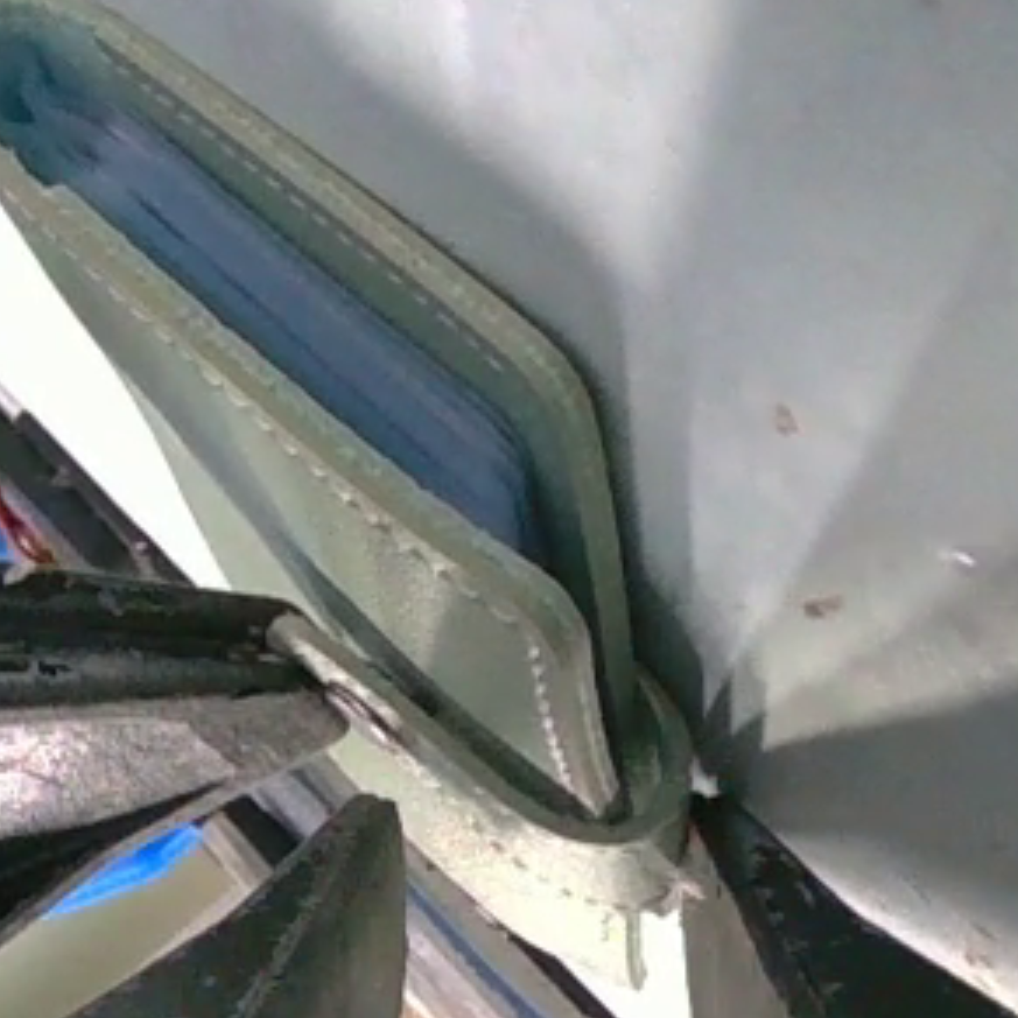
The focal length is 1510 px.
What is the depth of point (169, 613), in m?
0.145
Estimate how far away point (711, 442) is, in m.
0.096
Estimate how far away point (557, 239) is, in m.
0.093
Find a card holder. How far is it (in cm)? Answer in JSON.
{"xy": [390, 467], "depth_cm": 10.9}
